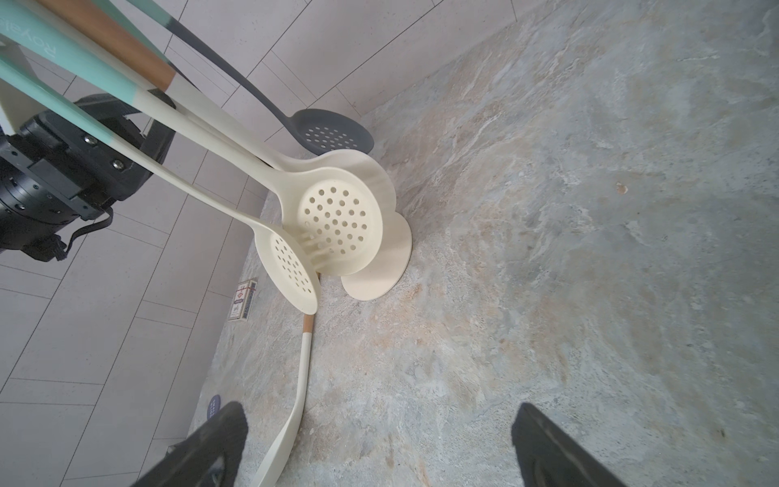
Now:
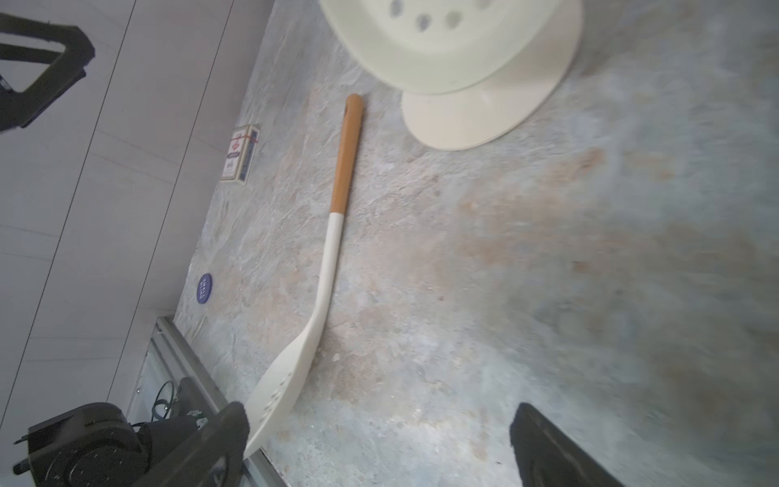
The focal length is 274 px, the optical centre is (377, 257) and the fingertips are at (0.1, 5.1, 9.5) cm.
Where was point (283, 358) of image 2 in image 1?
[276, 442]
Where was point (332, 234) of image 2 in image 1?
[305, 346]
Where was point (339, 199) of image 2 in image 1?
[308, 323]
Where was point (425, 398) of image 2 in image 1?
[362, 439]
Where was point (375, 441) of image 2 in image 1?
[337, 482]
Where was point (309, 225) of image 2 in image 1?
[291, 342]
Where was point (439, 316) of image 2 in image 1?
[365, 385]
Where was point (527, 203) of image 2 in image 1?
[397, 313]
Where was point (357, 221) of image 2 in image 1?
[320, 335]
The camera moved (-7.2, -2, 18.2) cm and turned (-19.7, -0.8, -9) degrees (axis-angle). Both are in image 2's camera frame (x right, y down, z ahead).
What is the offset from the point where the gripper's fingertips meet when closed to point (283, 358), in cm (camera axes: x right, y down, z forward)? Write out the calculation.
In image 1: (276, 442)
Lens distortion: small, but non-square pixels can throw off triangulation
Depth by eye ≈ 29.8 cm
Right of the camera ≈ -10.2 cm
Down from the camera ≈ 10.3 cm
From the fingertips = (right, down, depth) - fingertips = (-10.2, 10.3, 29.8) - (0.1, 5.1, 9.5) = (-10.3, 5.2, 20.3) cm
If I closed now, would that point be between the fingertips? no
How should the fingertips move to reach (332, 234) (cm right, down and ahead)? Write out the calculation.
In image 1: (305, 346)
Lens distortion: small
Without the rotation = (305, 346) rotated by (19.7, 0.8, 9) degrees = (307, 238)
Disparity in x = 307 - 332 = -25 px
Pixels from centre = 307 - 377 = -70 px
Depth = (focal length · move right - pixels from centre · move ahead) / disparity = (274 · (-7.2) - (-70) · 18.2) / (-25) = (-1972.8 - (-1274)) / (-25) = -698.8 / (-25) = 28.0 cm
Right of the camera ≈ -4.6 cm
Down from the camera ≈ -2.2 cm
From the fingertips = (right, down, depth) - fingertips = (-4.6, -2.2, 28.0) - (0.1, 5.1, 9.5) = (-4.7, -7.3, 18.5) cm
If I closed now, would that point be between the fingertips? no
